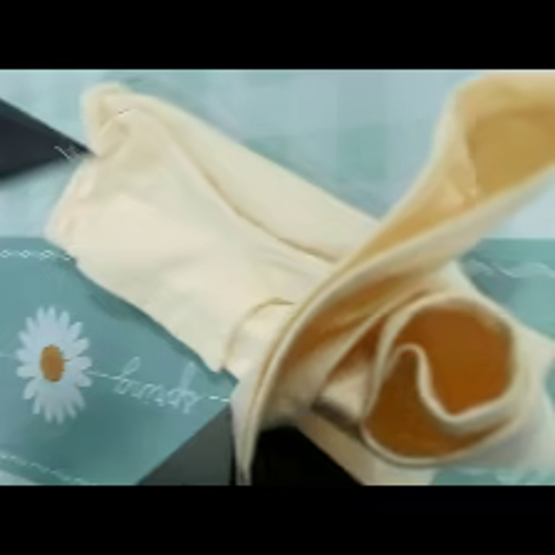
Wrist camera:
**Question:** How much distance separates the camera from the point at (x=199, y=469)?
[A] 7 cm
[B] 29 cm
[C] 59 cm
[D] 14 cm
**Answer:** [D]

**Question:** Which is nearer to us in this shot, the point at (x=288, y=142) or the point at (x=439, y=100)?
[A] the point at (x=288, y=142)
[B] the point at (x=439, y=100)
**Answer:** [B]

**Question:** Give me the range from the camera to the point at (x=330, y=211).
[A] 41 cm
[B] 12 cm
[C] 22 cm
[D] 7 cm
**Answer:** [A]

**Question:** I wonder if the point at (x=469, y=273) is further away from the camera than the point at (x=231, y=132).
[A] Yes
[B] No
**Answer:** [B]

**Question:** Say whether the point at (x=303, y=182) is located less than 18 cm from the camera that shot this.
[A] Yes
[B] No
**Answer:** [B]

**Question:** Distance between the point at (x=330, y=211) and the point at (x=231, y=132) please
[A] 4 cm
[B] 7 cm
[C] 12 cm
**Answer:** [C]

